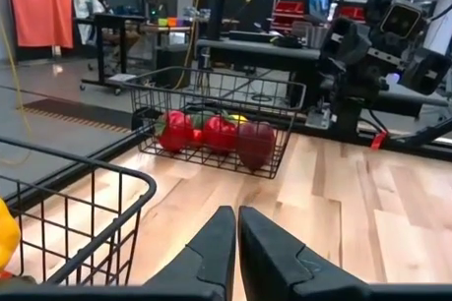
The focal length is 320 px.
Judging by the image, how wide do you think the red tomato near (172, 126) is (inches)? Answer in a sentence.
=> From the image, the width of the red tomato near (172, 126) is estimated at 2.6 in.
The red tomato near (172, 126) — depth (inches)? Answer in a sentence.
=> Measured from the camera, the red tomato near (172, 126) is 21.3 in away.
